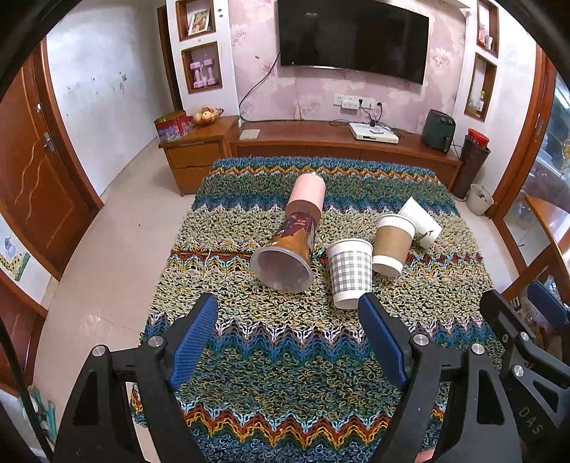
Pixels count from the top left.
the surface at column 262, row 85 camera distance = 1.34 meters
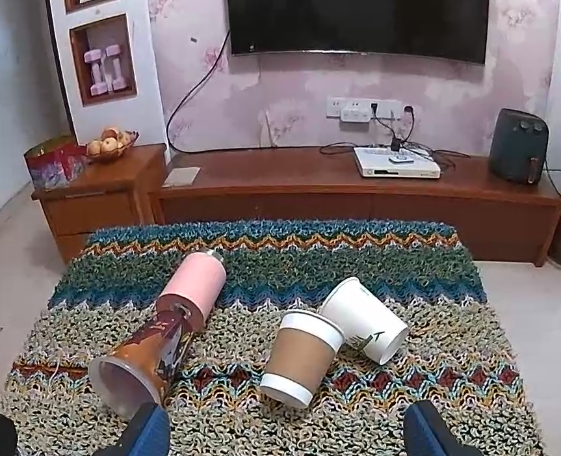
the surface at column 158, row 81 camera distance = 1.69 meters
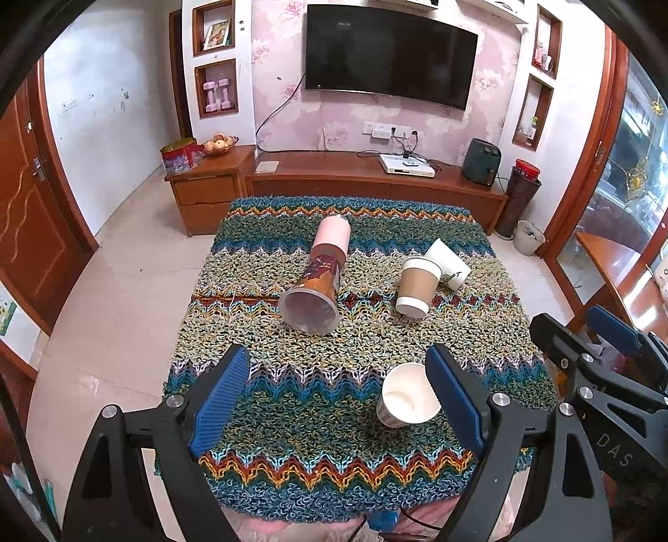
the surface at column 159, row 139 camera distance = 2.04 meters
